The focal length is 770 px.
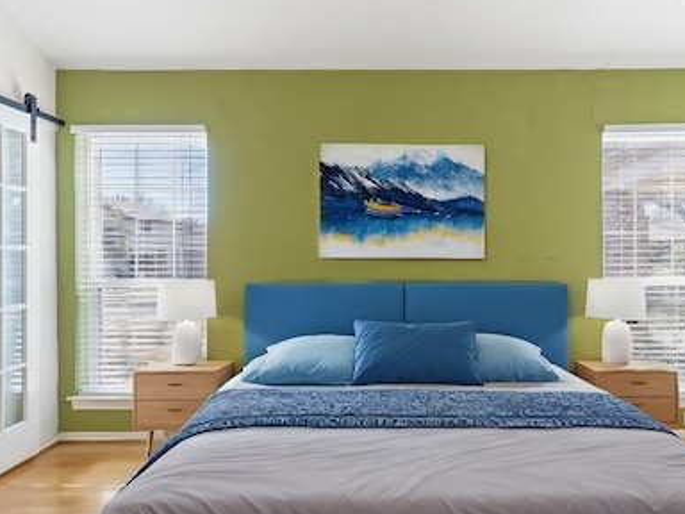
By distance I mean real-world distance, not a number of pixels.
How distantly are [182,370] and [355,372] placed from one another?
1067 millimetres

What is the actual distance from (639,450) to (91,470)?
3.04 metres

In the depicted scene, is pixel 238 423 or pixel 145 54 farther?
pixel 145 54

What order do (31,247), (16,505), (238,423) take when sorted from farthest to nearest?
(31,247), (16,505), (238,423)

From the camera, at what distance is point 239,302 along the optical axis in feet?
16.1

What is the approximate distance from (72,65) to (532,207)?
301 cm

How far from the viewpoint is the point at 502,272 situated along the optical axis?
4803 millimetres

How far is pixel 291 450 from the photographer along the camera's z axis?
8.74 feet

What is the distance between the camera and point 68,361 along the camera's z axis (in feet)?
16.4

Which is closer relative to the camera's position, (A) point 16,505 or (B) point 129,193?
(A) point 16,505

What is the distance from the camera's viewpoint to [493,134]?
4.81 m

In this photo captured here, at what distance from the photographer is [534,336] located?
182 inches

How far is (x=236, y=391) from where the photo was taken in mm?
3672

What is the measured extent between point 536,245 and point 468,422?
209 centimetres

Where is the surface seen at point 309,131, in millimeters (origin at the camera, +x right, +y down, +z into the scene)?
(-203, -789, 4864)

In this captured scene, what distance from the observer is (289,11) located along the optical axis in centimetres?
434

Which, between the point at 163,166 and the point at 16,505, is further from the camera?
the point at 163,166

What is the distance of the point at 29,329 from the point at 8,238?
0.55 meters

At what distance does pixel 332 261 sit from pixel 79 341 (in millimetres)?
1678

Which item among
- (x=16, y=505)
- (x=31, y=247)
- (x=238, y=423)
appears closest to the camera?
(x=238, y=423)

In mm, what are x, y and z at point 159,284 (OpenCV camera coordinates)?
(-1058, 159, 4596)

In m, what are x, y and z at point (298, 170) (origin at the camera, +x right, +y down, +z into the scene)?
(-0.27, -0.54, 4.87)

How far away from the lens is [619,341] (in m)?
4.43
